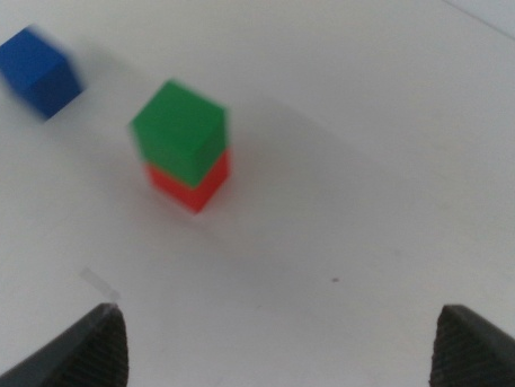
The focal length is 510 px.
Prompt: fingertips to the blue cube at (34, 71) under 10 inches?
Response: No.

